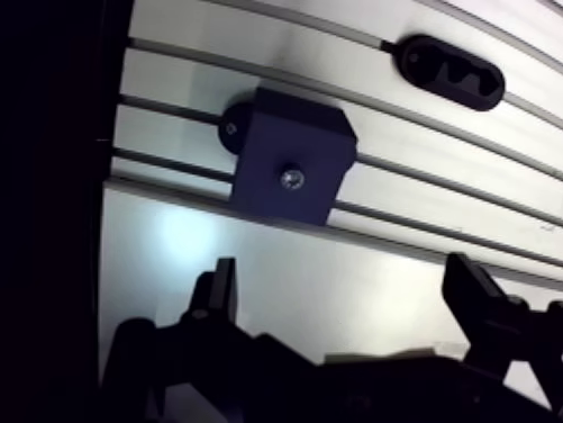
Give a pixel on the dark blue block, and its distance along the optical axis in centimetres. x=292, y=158, 29.8 centimetres
What's the distance to the spot at x=245, y=233 from the camera position in centimetres? ~40.1 centimetres
Could you work out the distance between the spot at x=135, y=154 and the spot at x=356, y=291 in centimetres? ~26.0 centimetres
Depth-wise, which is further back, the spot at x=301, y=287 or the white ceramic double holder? not in view
